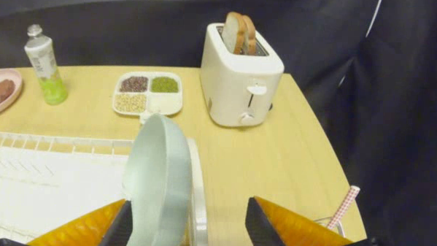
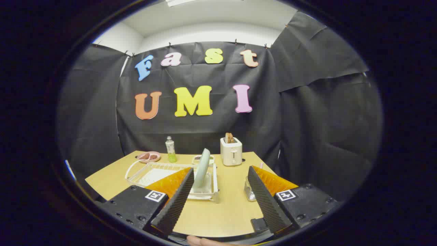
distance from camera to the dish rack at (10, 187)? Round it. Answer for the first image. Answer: ~0.28m
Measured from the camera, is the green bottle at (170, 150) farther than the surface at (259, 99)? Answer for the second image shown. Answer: nope
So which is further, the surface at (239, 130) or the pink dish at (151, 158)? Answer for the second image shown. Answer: the surface at (239, 130)
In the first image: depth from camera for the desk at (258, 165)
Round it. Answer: ~0.45m
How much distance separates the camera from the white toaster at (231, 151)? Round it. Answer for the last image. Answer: ~0.66m
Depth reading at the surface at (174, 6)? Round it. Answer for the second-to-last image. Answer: ~0.59m
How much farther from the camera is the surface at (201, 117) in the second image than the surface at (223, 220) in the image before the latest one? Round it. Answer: 0.63m
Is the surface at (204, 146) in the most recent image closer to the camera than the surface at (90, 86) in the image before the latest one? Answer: nope
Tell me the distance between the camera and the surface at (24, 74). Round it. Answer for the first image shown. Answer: ~0.54m
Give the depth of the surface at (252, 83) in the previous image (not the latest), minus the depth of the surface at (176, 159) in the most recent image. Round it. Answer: -0.32m
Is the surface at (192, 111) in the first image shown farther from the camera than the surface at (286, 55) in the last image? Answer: nope
